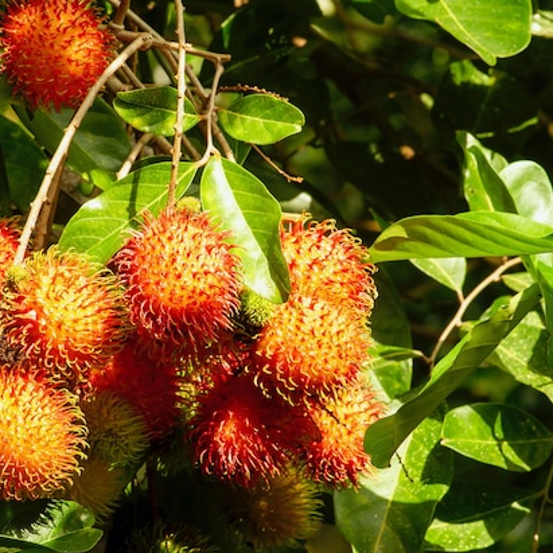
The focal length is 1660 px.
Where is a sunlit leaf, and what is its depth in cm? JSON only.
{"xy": [248, 225], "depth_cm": 63.8}
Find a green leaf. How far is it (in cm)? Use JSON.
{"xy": [474, 236], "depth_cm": 63.6}
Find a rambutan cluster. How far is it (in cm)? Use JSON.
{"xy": [147, 366], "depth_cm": 64.5}
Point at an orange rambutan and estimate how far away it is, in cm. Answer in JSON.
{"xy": [8, 427], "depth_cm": 60.6}
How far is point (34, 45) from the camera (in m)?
0.648
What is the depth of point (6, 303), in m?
0.624
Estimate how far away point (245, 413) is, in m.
0.652
